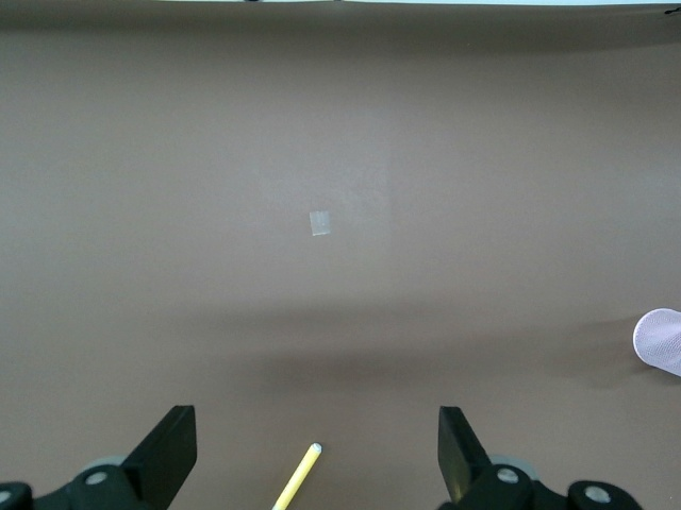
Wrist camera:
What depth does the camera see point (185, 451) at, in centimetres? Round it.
14 centimetres

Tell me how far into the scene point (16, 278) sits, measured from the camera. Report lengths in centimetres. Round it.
52 centimetres

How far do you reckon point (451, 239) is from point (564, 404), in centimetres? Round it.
27 centimetres

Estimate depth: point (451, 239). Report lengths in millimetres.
540 millimetres

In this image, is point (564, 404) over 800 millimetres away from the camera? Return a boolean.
false

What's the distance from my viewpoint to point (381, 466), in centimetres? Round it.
55 centimetres

